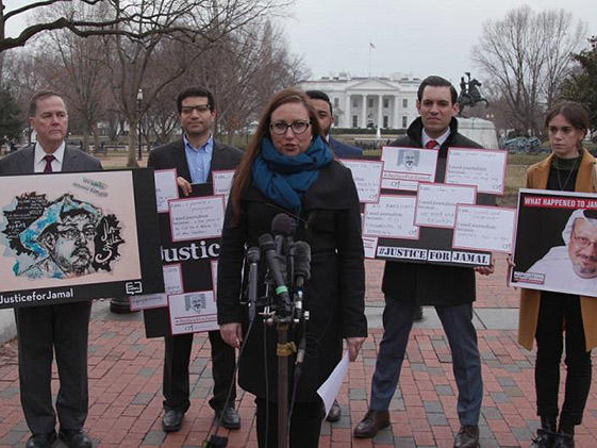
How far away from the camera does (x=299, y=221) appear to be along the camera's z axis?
10.0ft

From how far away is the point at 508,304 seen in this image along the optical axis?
308 inches

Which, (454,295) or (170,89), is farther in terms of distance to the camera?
(170,89)

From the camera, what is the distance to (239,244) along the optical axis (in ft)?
10.6

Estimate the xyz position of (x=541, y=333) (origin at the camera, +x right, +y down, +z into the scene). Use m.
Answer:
(1.49, 0.67, 4.16)

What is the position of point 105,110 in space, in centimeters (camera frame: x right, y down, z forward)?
(-1614, -955, 5481)

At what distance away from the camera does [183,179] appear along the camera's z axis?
14.0ft

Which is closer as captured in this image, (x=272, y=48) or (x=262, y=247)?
(x=262, y=247)

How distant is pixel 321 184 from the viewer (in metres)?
3.09

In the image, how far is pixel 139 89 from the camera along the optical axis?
34465 millimetres

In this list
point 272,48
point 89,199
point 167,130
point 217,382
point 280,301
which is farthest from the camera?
point 167,130

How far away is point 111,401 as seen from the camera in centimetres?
500

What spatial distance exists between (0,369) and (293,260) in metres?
4.11

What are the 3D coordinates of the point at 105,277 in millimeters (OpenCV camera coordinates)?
(-1126, 311, 3823)

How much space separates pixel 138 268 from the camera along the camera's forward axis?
3879 mm

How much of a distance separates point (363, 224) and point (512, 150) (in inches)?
2020

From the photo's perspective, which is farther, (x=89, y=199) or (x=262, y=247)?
(x=89, y=199)

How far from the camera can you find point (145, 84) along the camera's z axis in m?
39.3

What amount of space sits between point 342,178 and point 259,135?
446 millimetres

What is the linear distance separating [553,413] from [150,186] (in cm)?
285

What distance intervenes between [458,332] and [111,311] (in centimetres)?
442

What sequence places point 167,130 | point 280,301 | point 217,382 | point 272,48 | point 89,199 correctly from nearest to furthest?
point 280,301 < point 89,199 < point 217,382 < point 272,48 < point 167,130

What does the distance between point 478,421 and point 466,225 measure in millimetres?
1361
